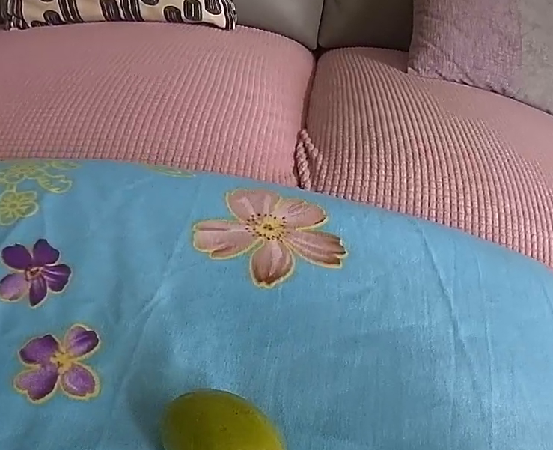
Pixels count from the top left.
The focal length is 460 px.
The estimated depth of the green fruit at 223,448 from the camera is 143 mm.
The distance between the lens and the spot at 426,115 is 500 mm.
From where the picture was taken, the blue floral cloth at 328,338 is about 221 mm away.
As the crow flies, the spot at 367,245 to the blue floral cloth at 328,338 is 80 mm.
Between the spot at 353,344 and the spot at 436,156, the lens is nearest to the spot at 353,344.
For the spot at 349,22 versus the spot at 396,357, the deeper object is the spot at 349,22.
